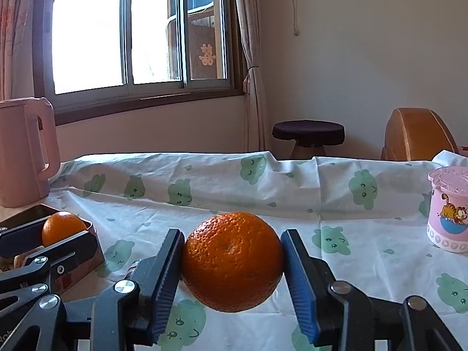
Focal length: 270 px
Which way along the image's horizontal axis does the pink cup need to go to meet the rough-skinned orange at pixel column 233, row 252? Reply with left or right. Return JSON.
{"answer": "left"}
Which way does the pink cup need to move relative to the camera to reach the rough-skinned orange at pixel column 233, row 252, farther or closer? Return JSON.
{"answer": "closer"}
Is a gripper opening of 9.9 centimetres wide enough to fit around the rough-skinned orange at pixel column 233, row 252? Return JSON.
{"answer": true}
Which horizontal direction in the frame leads the rough-skinned orange at pixel column 233, row 252 to the pink kettle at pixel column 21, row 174? Return JSON.
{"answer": "left"}
On the screen, to get to the pink cup, which vertical direction does the rough-skinned orange at pixel column 233, row 252 need to take? Return JSON.
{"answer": "up"}
Looking at the pink cup, would the pink kettle have to come closer to the camera or go farther from it to end up there? Return JSON.
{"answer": "closer"}
